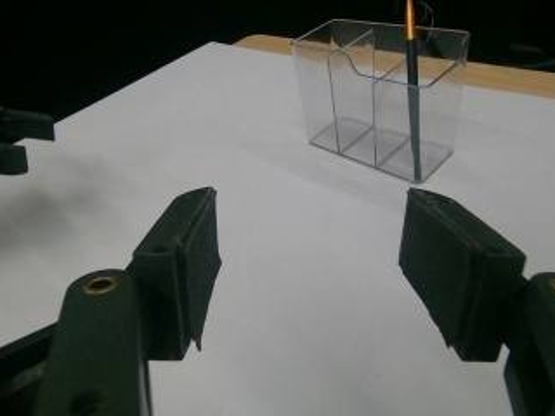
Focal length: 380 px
Going straight from point column 373, row 71 to the pencil seen at column 413, row 96 covers nine centimetres.
The estimated depth of the pencil seen at column 413, row 96 from the camera is twenty-six centimetres.
Point column 373, row 71 sits thirty-four centimetres from the camera.
